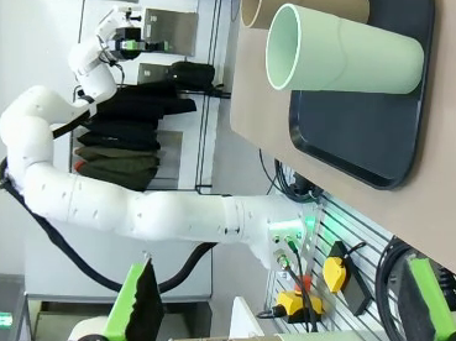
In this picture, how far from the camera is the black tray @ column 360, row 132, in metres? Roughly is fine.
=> 0.59
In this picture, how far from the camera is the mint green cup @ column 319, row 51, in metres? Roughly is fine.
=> 0.41
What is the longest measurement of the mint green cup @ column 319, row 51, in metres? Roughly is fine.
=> 0.17
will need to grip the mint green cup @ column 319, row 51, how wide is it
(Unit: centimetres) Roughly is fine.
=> 7
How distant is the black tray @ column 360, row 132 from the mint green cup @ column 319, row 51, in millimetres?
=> 210
